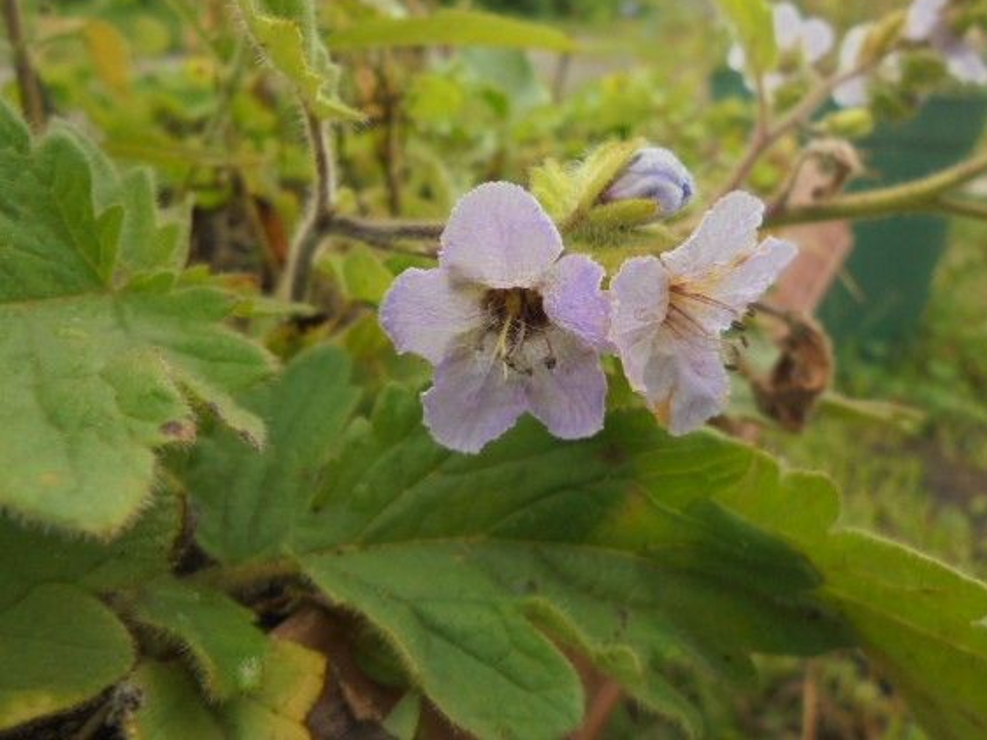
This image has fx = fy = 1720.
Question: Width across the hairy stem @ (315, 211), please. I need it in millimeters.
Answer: 3

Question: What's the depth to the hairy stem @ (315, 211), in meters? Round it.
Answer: 0.24

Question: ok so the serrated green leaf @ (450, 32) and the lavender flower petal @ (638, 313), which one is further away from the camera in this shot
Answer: serrated green leaf

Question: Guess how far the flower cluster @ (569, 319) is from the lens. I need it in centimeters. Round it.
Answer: 20

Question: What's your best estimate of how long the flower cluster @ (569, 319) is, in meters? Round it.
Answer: 0.05

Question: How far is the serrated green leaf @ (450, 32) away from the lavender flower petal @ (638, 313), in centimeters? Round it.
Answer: 10

